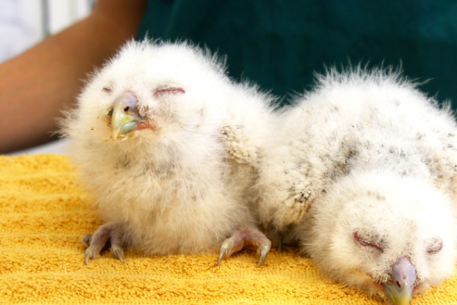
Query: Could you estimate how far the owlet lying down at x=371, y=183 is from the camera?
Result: Roughly 24.8 cm from the viewpoint.
